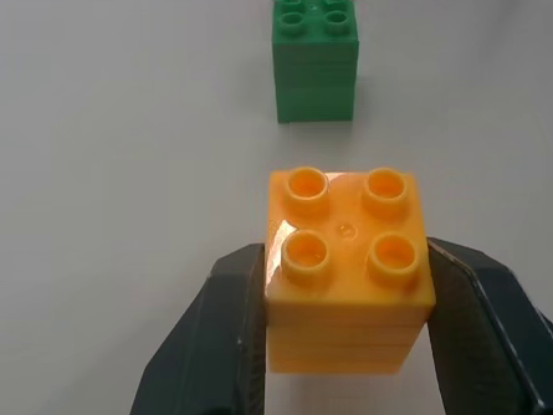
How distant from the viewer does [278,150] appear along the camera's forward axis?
0.603 feet

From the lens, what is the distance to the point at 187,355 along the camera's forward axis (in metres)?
0.07

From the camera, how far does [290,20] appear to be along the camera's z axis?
173 mm

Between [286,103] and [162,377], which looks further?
[286,103]

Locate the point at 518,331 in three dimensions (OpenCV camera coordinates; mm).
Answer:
(33, 17, 64)

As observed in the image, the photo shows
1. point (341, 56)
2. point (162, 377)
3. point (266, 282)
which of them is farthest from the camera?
point (341, 56)

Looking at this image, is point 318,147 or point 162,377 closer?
point 162,377

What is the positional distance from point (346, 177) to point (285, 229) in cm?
1.8

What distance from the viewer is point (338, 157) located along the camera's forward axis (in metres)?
0.18

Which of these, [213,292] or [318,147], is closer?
[213,292]

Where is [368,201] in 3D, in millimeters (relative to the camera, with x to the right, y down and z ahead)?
(18, -1, 95)

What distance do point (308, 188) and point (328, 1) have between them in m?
0.10

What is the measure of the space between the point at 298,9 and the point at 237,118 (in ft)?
0.15

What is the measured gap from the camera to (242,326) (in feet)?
0.23

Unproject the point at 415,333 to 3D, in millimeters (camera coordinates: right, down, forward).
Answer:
(27, 25, 94)

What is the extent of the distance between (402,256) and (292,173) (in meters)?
0.03

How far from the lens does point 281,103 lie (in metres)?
0.19

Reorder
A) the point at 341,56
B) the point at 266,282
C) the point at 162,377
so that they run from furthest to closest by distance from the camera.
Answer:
the point at 341,56 → the point at 266,282 → the point at 162,377

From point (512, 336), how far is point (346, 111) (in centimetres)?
13.4

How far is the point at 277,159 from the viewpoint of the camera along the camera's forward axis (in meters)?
0.18

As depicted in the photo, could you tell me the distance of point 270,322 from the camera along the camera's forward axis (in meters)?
0.09

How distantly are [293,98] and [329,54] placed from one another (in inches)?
0.89

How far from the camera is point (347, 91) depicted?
0.592 ft
